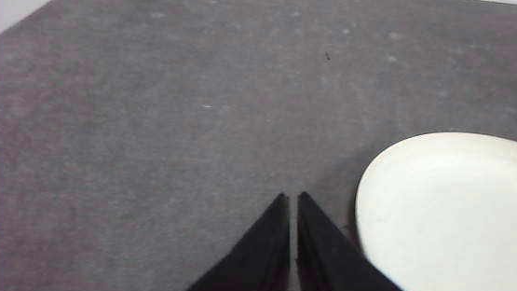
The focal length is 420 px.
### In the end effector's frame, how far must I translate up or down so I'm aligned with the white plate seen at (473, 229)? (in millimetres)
110 down

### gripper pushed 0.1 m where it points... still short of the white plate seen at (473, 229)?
Yes.

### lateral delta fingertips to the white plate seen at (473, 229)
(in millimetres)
121 right

